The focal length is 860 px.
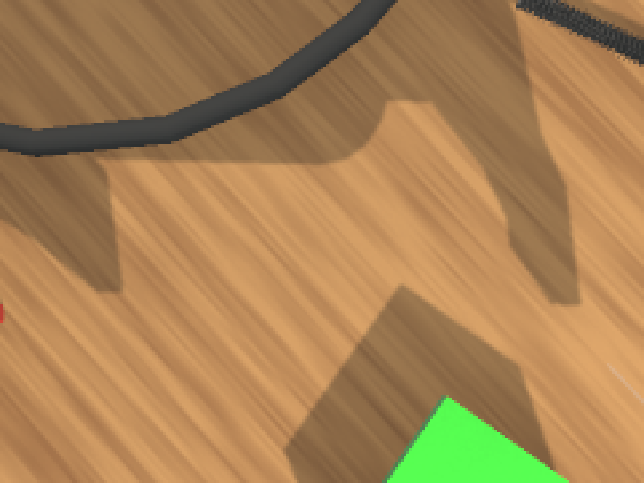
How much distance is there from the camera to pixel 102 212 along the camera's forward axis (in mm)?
190

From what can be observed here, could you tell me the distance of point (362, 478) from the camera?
0.573 feet

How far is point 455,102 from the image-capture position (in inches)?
7.33

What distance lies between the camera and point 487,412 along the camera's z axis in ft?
0.572

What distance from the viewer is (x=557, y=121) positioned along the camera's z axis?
7.21 inches

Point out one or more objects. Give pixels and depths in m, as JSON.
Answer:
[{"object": "bolt", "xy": [613, 38], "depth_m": 0.178}]

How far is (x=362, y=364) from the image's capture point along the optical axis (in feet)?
0.587

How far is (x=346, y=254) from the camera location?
18.3 cm
